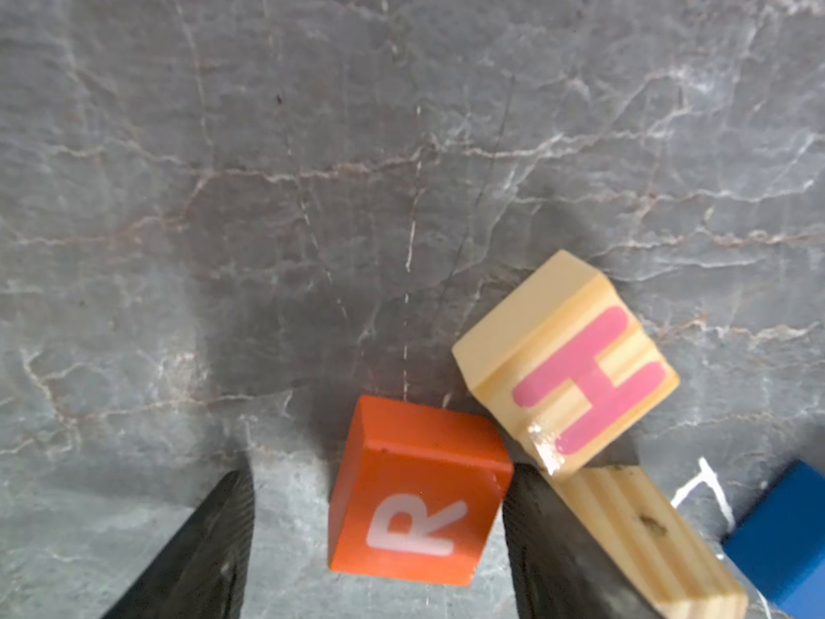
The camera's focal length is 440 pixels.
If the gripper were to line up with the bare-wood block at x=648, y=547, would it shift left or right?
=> Right
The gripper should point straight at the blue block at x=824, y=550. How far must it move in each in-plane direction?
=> Right by 101 mm; down by 15 mm
